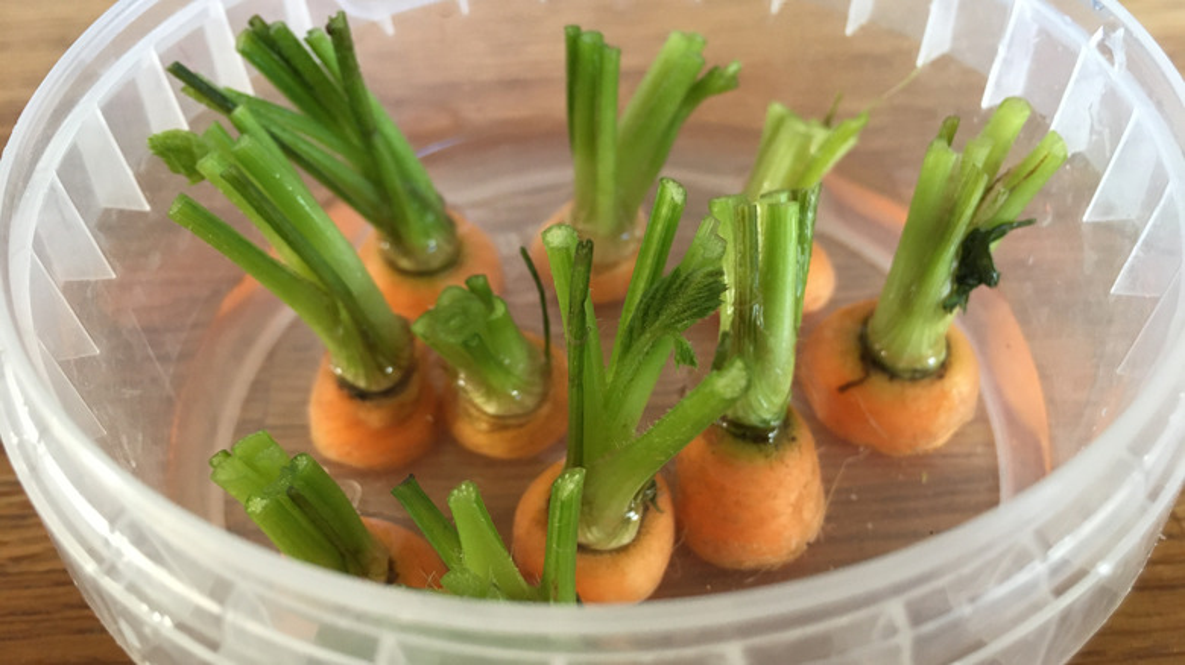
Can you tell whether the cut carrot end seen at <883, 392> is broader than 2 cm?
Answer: yes
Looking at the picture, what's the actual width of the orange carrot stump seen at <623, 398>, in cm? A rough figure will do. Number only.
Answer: 2
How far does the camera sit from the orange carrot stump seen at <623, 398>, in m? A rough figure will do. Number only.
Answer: 0.24
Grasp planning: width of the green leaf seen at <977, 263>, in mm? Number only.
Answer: 8
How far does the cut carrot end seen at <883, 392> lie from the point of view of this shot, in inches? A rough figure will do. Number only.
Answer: 11
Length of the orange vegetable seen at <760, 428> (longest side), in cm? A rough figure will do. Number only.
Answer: 6
